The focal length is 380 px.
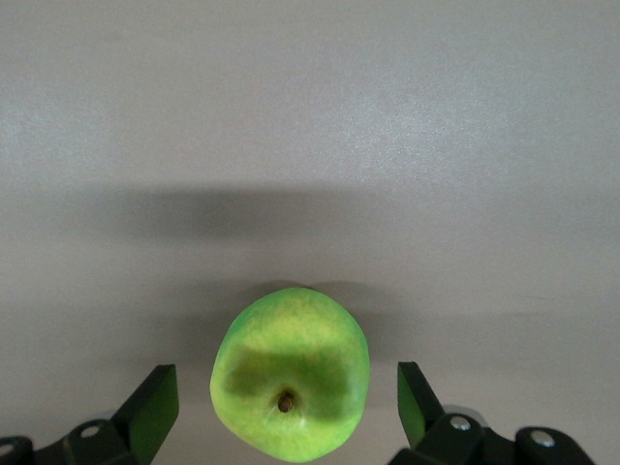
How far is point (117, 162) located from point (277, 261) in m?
0.108

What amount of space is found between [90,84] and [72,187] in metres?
0.060

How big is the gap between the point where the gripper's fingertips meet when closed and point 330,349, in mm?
21

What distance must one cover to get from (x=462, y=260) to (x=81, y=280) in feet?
0.750

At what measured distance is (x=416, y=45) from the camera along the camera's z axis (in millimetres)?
196

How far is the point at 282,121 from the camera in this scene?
206mm

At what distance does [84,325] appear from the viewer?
0.234 meters

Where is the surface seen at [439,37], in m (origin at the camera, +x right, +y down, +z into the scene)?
(0.066, -0.103, 0.195)

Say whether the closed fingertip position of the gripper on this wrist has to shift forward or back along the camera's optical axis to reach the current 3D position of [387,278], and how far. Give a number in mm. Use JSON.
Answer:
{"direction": "forward", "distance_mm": 55}

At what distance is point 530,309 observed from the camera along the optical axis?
0.217 meters

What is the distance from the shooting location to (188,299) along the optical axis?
0.227m

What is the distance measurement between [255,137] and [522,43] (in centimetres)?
14.9

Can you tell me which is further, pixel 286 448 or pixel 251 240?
pixel 251 240

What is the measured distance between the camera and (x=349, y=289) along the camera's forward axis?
0.725ft

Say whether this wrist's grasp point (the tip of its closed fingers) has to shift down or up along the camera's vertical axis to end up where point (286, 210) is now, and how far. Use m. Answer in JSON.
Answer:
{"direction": "up", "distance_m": 0.073}

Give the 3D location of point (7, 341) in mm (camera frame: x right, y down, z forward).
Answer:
(-196, 69, 239)

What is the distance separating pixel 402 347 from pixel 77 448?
174 millimetres

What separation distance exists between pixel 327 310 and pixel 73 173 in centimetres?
16.8

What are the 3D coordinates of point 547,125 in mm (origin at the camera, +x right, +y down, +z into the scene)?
(126, -58, 199)

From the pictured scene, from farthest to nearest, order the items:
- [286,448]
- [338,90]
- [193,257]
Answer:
1. [193,257]
2. [338,90]
3. [286,448]

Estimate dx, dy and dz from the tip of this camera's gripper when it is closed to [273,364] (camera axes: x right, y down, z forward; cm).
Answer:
(-0.6, -0.3, -0.1)

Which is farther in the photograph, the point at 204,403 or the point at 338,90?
the point at 204,403

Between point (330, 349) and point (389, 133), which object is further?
point (389, 133)

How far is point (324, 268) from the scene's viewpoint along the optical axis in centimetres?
22.0

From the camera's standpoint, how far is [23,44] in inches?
8.11

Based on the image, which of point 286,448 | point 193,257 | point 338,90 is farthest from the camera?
point 193,257

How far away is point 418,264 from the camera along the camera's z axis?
216 millimetres
